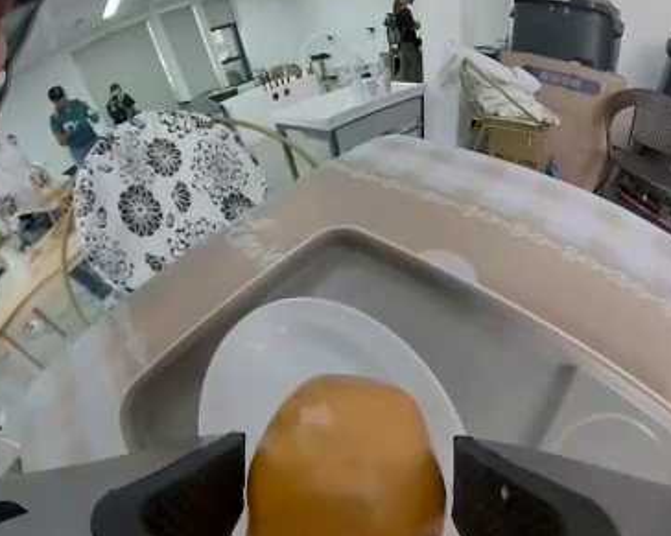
Operator: farther from camera: point (406,183) or point (233,382)?
Robot: Point (406,183).
Operator: Which is closer: point (413,129), the white plate at (290,361)?
Robot: The white plate at (290,361).
Operator: depth from camera for the grey compartment tray at (576,369)
(in centimeters) A rough figure will do.
Robot: 12cm.
Operator: Does point (174,304) or point (378,69) sit farther from the camera?
Robot: Point (378,69).
